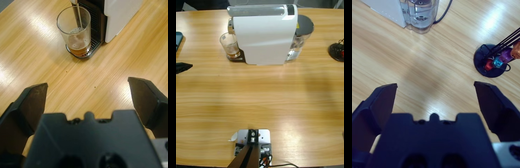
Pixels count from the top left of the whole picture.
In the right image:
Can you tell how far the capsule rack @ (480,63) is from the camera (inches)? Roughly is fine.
Maybe 13 in.
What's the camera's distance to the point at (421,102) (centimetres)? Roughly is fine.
I'd estimate 30 cm.
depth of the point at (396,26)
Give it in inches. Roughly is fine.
Somewhere near 13 in.
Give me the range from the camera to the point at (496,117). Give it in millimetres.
The depth is 80 mm.
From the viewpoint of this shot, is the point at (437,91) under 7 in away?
Nope.
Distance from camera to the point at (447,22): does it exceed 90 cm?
Nope.
